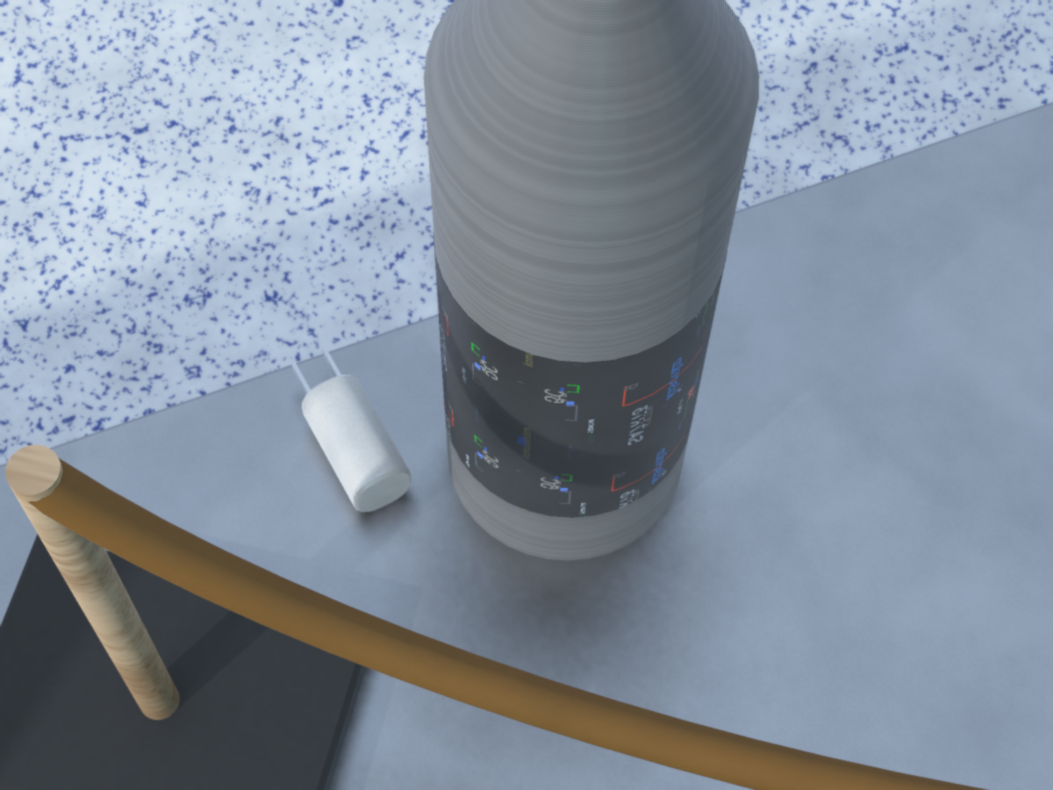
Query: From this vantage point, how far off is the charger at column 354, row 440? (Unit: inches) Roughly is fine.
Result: 26in.
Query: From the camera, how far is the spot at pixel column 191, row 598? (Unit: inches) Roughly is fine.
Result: 26in.
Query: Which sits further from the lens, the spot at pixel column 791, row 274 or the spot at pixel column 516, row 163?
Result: The spot at pixel column 791, row 274.
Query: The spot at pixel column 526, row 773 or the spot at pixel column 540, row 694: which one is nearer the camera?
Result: The spot at pixel column 540, row 694.
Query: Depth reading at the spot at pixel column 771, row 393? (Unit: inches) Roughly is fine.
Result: 28in.
